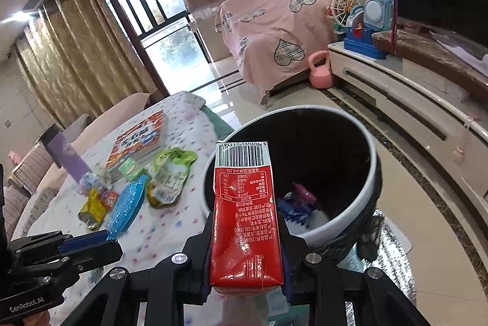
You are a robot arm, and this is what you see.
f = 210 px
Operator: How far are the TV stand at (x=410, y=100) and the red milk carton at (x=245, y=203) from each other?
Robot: distance from the TV stand at (x=410, y=100) to the red milk carton at (x=245, y=203) is roughly 33.5 in
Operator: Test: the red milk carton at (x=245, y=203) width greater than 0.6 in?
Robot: yes
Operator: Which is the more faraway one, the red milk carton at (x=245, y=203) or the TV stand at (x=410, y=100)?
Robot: Comparing the TV stand at (x=410, y=100) and the red milk carton at (x=245, y=203), the more distant object is the TV stand.
